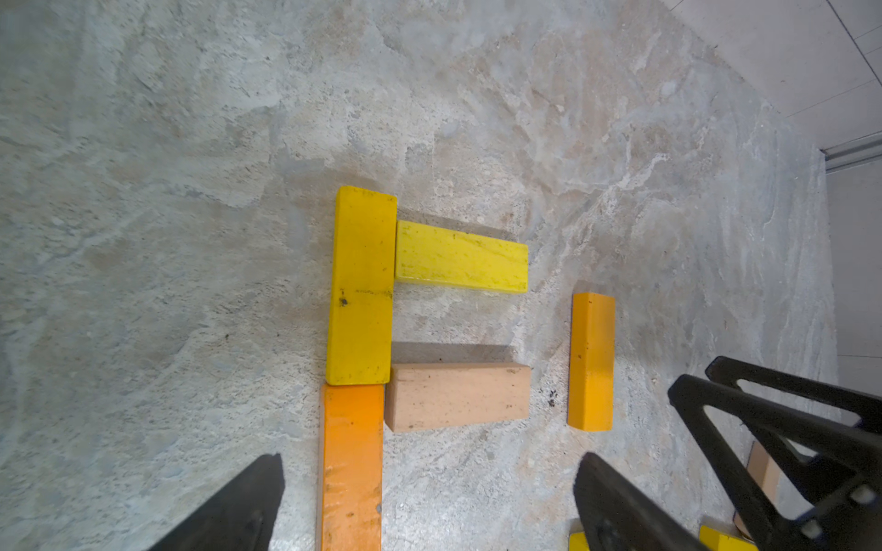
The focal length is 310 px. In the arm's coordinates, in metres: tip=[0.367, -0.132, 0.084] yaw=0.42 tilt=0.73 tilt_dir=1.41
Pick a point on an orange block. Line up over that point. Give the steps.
Orange block: pixel (350, 446)
Where the gripper would land: (374, 416)
Gap right in the image ≈ -0.010 m
Gap up in the image ≈ -0.011 m
Image right, in the arm's axes = (cos(yaw), sin(yaw)) = (cos(0.42), sin(0.42)) = (0.913, 0.408)
Image up, in the arm's axes = (-sin(yaw), cos(yaw)) = (-0.408, 0.913)
Move = gap right × image right + gap up × image up = -0.010 × (0.913, 0.408) + (-0.011) × (-0.408, 0.913) = (-0.005, -0.014) m
Goal = tip + move = (0.367, -0.132) + (-0.005, -0.014) = (0.362, -0.146) m
Distance to move = √((-0.005)² + (-0.014)²) = 0.015 m
Lined up already (within 0.02 m)? 0.015 < 0.02, so yes
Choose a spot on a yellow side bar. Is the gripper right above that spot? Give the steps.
Yellow side bar: pixel (439, 257)
Where the gripper would land: (374, 416)
Gap right in the image ≈ 0.033 m
Gap up in the image ≈ 0.075 m
Image right, in the arm's axes = (cos(yaw), sin(yaw)) = (cos(0.42), sin(0.42)) = (0.913, 0.408)
Image up, in the arm's axes = (-sin(yaw), cos(yaw)) = (-0.408, 0.913)
Move = gap right × image right + gap up × image up = 0.033 × (0.913, 0.408) + 0.075 × (-0.408, 0.913) = (0.000, 0.082) m
Goal = tip + move = (0.367, -0.132) + (0.000, 0.082) = (0.367, -0.050) m
Distance to move = √(0.000² + 0.082²) = 0.082 m
Lined up (within 0.02 m)? 0.082 ≥ 0.02, so no
